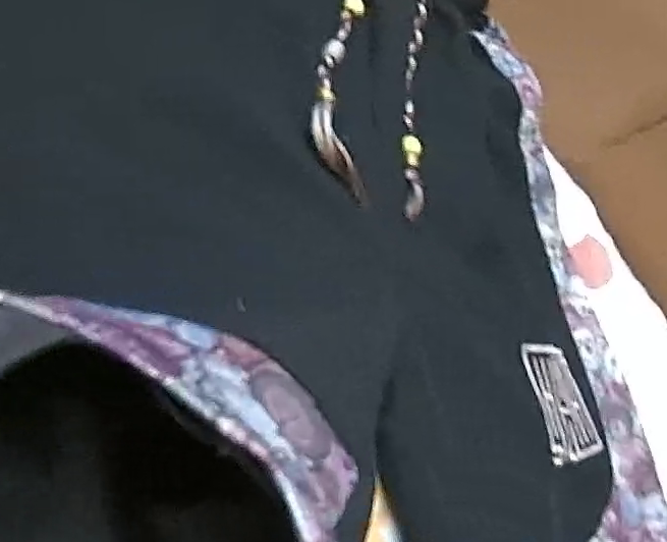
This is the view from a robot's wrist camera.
Quick one: depth of the black shorts at (124, 101)? 0.279 m.
What is the range offset of pixel (520, 471) behind pixel (59, 455)? 0.216 m.
I need the actual distance from pixel (31, 9) to the black shorts at (124, 101), not the on-screen one. 0.054 m.
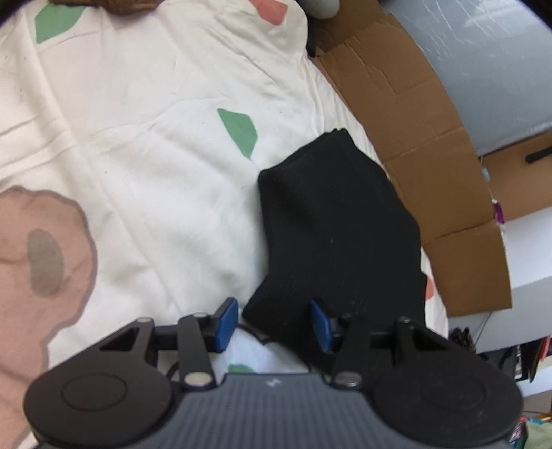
Quick one: depth of the cream patterned bed sheet at (155, 155)? 0.141 m.
I need the actual distance from the folded black garment at (338, 225) to pixel (445, 141), not the on-screen one. 0.411 m.
